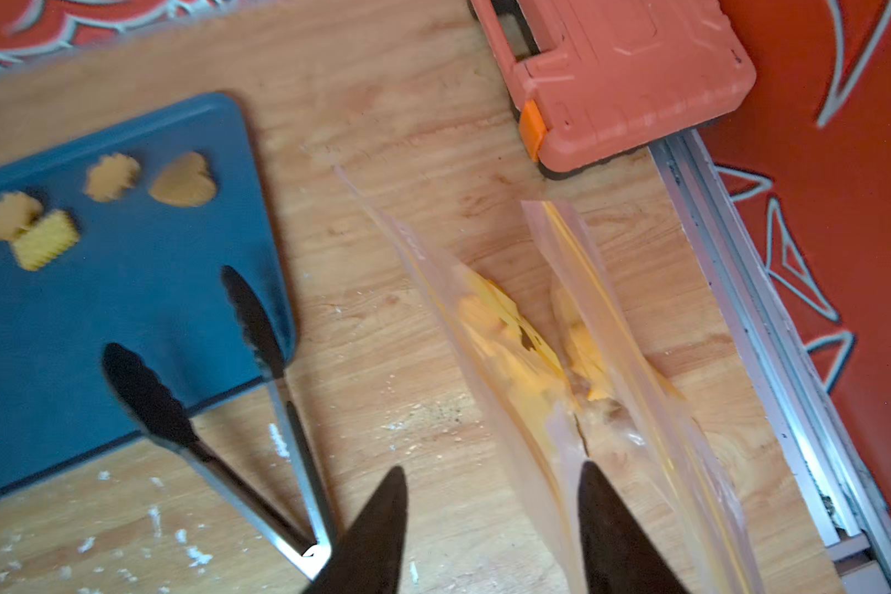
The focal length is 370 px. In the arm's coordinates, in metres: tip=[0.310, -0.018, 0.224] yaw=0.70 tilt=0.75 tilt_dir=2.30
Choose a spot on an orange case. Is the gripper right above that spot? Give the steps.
Orange case: pixel (607, 48)
Going straight down, the gripper lands at: (503, 420)
Offset right in the picture ≈ 0.087 m
Offset up in the picture ≈ 0.282 m
Picture right, in the arm's axes = (cos(yaw), sin(yaw)) = (cos(0.70), sin(0.70)) = (0.765, 0.644)
Picture up, in the arm's axes = (-sin(yaw), cos(yaw)) = (-0.644, 0.765)
Move = offset right × picture right + offset up × picture up = 0.087 × (0.765, 0.644) + 0.282 × (-0.644, 0.765) = (-0.115, 0.272) m
New position = tip + move = (0.310, -0.018) + (-0.115, 0.272) = (0.195, 0.254) m
Distance to move = √((-0.115)² + 0.272²) = 0.295 m
Lined up (within 0.02 m)? 0.295 ≥ 0.02, so no
